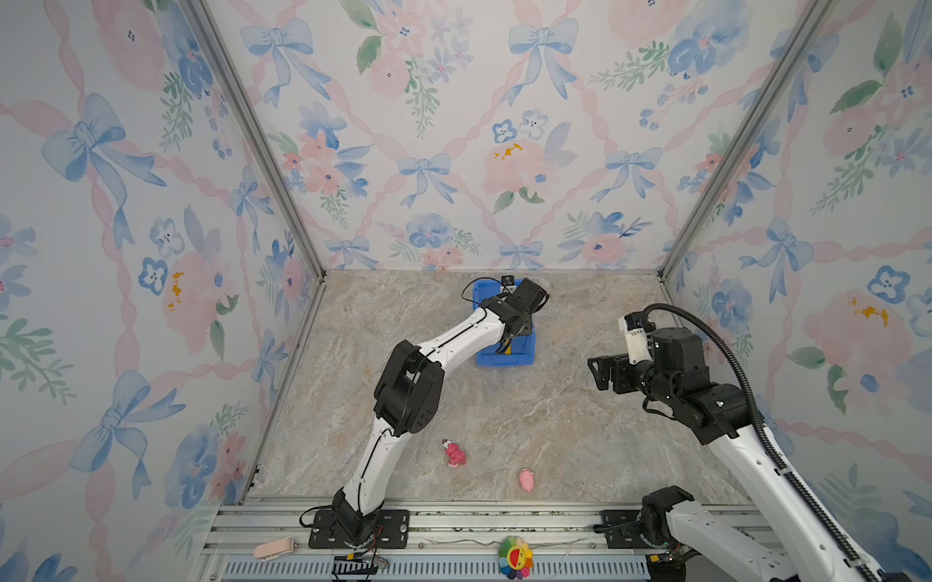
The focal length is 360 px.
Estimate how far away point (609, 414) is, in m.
0.917
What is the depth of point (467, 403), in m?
0.937
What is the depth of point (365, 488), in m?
0.626
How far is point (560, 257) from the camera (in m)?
1.222
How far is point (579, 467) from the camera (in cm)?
83.9
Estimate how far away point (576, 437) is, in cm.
88.4
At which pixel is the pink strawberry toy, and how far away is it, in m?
(455, 457), 0.818 m
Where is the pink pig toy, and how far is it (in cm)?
(526, 477), 80.8 cm
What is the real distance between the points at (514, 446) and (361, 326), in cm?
56.0
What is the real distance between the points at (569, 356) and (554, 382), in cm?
9.9
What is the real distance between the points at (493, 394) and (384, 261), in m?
0.597
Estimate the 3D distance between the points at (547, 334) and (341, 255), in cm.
72.2
